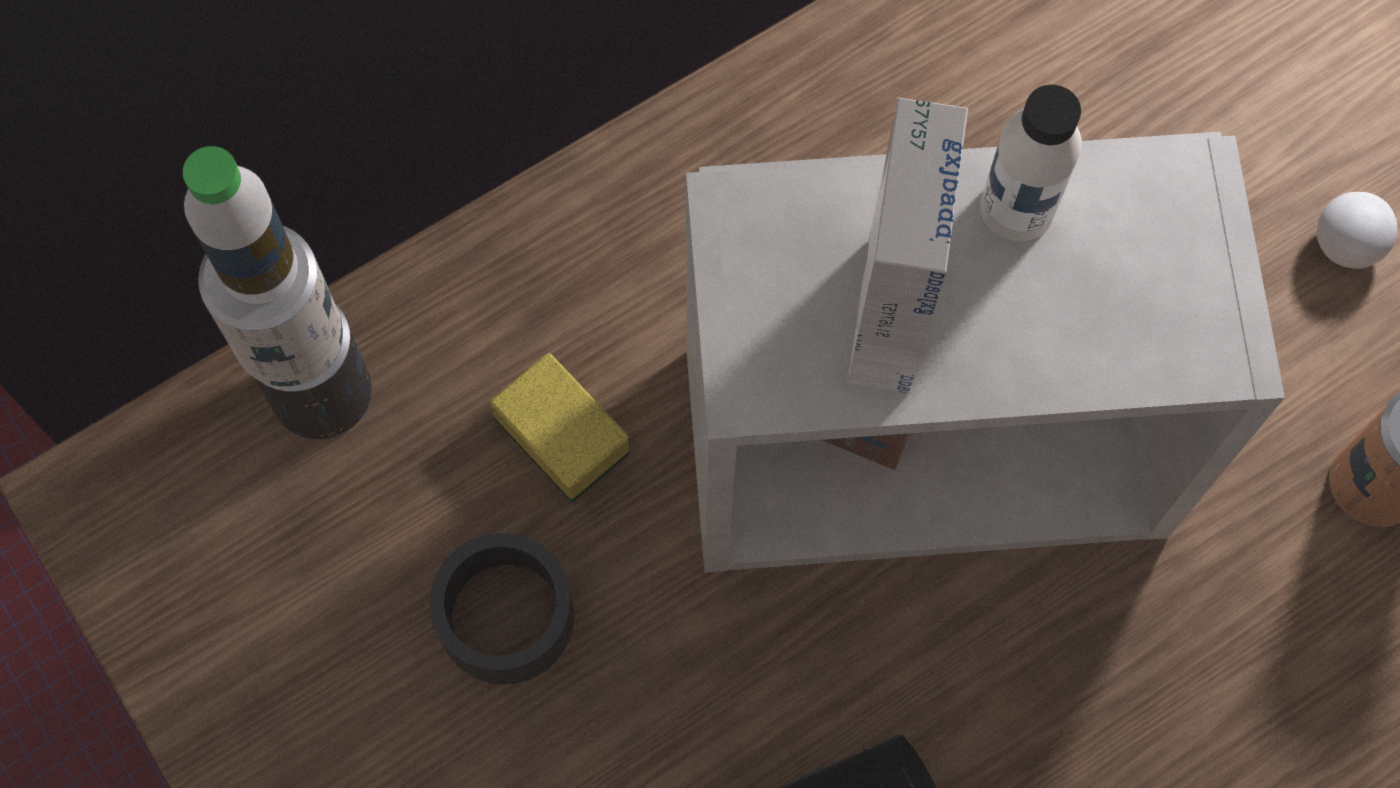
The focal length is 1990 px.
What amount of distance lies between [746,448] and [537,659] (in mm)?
216

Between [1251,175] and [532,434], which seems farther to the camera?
[1251,175]

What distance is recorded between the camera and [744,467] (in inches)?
55.84

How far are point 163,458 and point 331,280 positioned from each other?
2.461 feet

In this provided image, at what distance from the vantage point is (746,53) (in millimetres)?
1551

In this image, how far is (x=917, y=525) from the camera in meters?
1.40

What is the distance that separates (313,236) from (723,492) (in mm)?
953

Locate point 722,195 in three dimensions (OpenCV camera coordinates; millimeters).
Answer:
(13, -118, 1184)

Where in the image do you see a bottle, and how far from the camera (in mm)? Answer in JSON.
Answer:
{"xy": [238, 227], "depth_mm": 1145}

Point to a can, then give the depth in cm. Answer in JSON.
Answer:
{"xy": [280, 325], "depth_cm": 124.0}

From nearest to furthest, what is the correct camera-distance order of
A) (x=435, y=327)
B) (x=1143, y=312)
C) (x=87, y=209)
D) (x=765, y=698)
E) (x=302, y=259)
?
(x=1143, y=312), (x=302, y=259), (x=765, y=698), (x=435, y=327), (x=87, y=209)

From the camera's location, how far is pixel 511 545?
1365 mm

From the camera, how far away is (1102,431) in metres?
1.43

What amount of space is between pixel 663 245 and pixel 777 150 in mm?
118

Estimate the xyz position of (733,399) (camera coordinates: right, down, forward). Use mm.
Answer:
(19, 3, 1139)

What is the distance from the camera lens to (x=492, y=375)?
1459 mm

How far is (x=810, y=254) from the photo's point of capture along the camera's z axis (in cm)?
117.1

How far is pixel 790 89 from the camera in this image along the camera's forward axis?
1.54 metres

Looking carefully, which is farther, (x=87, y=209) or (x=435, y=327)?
(x=87, y=209)
